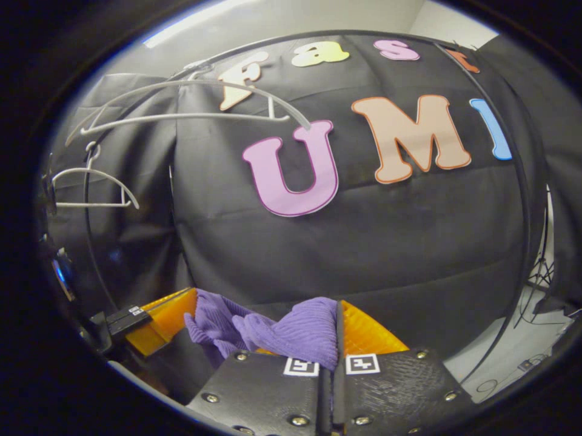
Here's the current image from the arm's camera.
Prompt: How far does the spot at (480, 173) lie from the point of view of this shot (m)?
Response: 0.379 meters

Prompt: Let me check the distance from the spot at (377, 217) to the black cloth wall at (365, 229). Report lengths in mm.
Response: 52 millimeters

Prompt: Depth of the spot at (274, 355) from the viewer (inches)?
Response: 2.6 inches

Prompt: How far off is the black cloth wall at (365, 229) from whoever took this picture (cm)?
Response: 50.1 centimeters

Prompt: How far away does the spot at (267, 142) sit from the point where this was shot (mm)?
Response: 576 millimeters

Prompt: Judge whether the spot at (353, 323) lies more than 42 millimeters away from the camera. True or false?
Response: True

